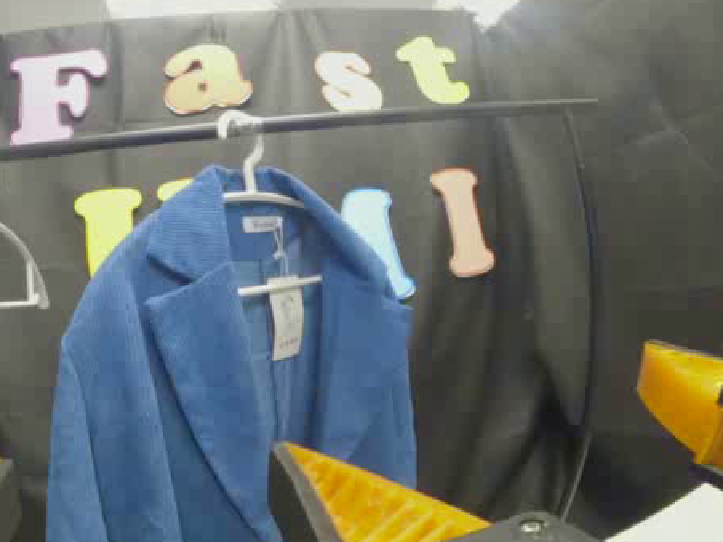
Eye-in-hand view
<question>If I'm looking through this camera, how far away is the black rail at (221, 131) (cm)? Digits only.</question>
<answer>49.9</answer>
<question>is the surface at (368, 370) closer than 30 cm to the camera
Reply YES or NO.</question>
<answer>NO</answer>
<question>Which is closer: the surface at (141, 384), the surface at (155, 39)?</question>
<answer>surface at (141, 384)</answer>
<question>I'm wondering how far the surface at (368, 370) is from the black rail at (221, 131). (in cm) Digits only.</question>
<answer>32.7</answer>
